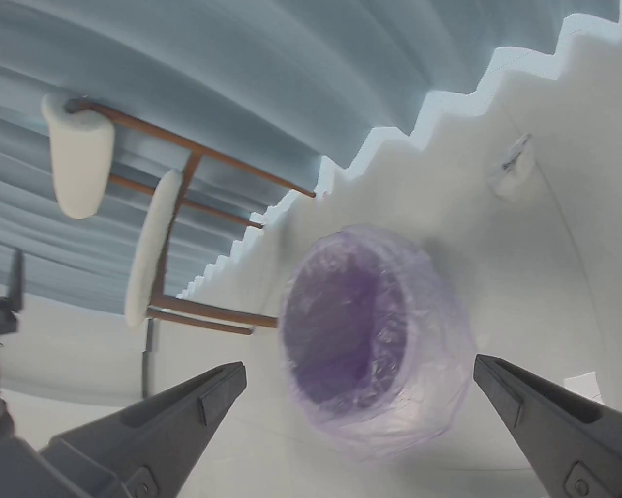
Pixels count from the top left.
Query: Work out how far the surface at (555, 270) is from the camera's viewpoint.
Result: 0.273 meters
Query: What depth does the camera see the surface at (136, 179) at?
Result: 0.756 meters
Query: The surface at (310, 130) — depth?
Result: 0.586 meters
